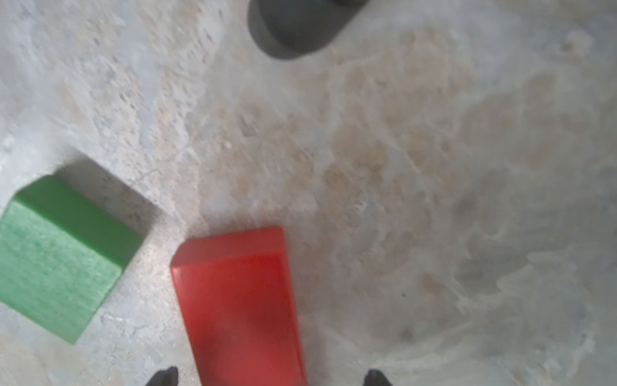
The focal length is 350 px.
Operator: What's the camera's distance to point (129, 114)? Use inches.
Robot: 3.5 in
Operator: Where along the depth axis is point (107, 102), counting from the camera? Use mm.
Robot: 87 mm
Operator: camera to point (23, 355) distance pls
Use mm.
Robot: 109 mm
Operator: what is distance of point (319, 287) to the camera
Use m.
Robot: 0.111 m
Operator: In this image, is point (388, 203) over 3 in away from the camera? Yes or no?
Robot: yes
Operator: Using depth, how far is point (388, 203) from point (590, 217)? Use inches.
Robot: 2.3 in
